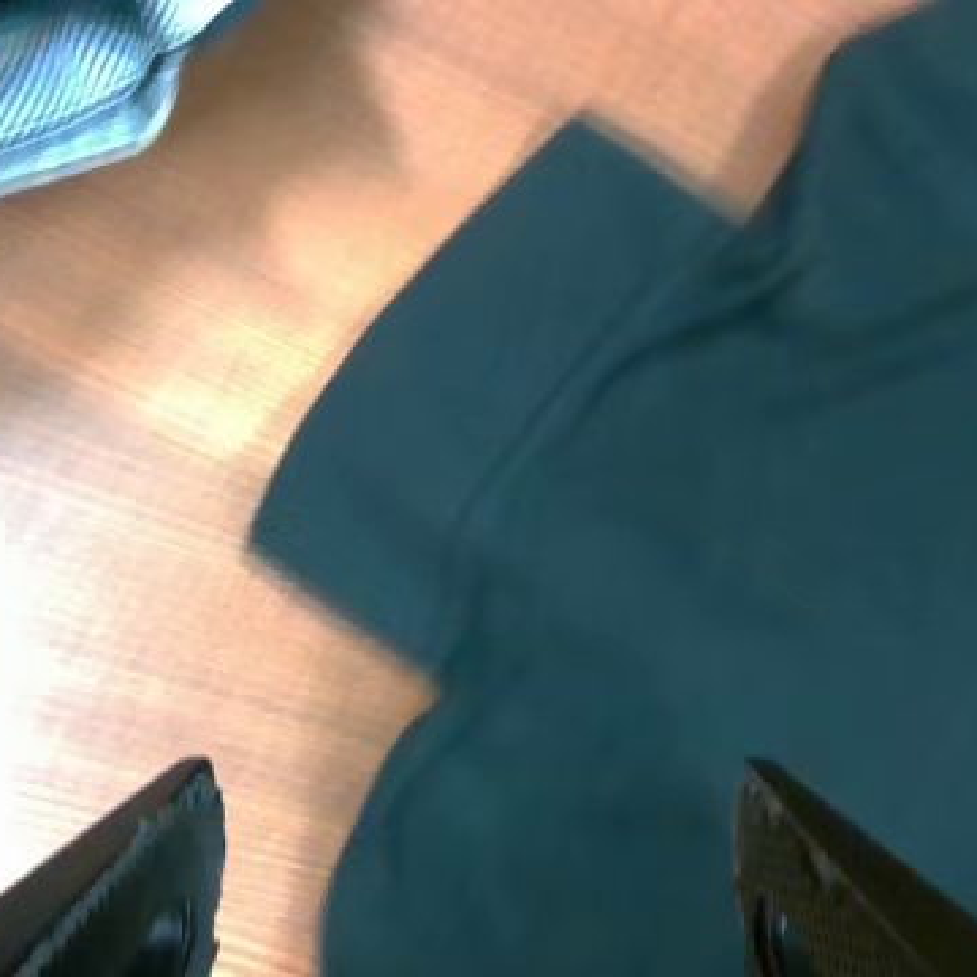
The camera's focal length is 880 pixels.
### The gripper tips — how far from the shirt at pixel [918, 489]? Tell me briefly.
About 0.284 m.

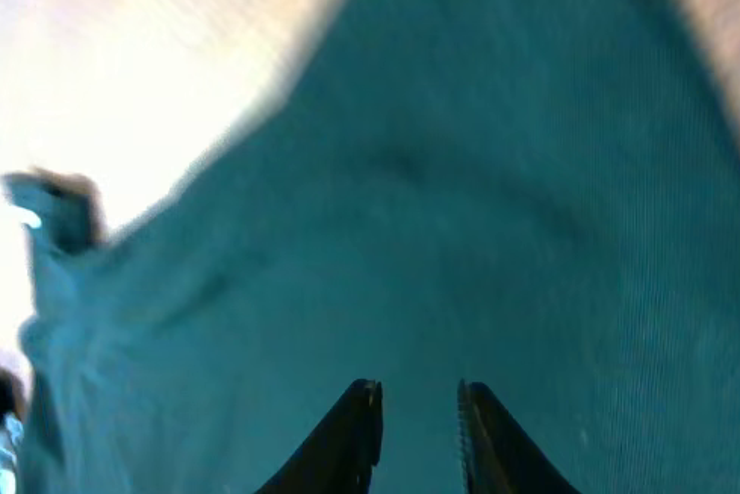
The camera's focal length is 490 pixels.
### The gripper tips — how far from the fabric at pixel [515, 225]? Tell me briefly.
About 0.075 m.

